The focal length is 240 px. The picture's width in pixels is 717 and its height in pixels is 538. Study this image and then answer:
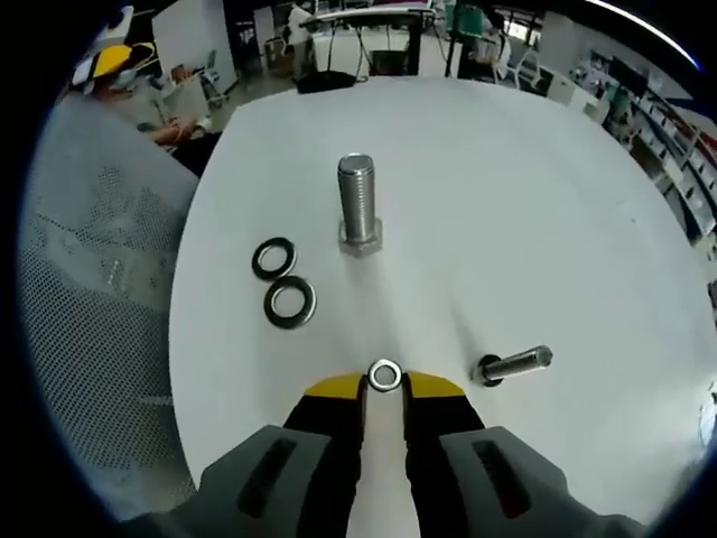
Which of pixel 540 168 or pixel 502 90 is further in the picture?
pixel 502 90

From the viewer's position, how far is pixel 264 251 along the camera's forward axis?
163 millimetres

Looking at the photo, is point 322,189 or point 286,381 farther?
point 322,189

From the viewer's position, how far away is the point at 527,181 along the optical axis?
212mm

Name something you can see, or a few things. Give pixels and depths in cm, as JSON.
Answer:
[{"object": "small shiny washer", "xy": [384, 374], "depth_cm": 11.7}, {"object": "threaded stud", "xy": [359, 205], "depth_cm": 12.6}]

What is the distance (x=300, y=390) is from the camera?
11.7 cm

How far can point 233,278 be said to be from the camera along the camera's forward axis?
6.03 inches

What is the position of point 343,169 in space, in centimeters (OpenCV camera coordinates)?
(-1.6, -4.9, 10.9)

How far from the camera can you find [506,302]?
0.472 ft

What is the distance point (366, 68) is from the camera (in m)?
1.48

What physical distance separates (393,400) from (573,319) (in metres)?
0.15

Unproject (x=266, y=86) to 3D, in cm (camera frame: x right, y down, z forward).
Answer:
(-173.2, -289.0, 263.9)

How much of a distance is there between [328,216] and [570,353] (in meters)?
0.21

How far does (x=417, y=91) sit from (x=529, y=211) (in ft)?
1.04

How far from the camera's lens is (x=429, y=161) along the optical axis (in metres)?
0.22

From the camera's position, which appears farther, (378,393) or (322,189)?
(322,189)

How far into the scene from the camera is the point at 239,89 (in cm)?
256.9

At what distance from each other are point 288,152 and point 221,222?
0.11 m
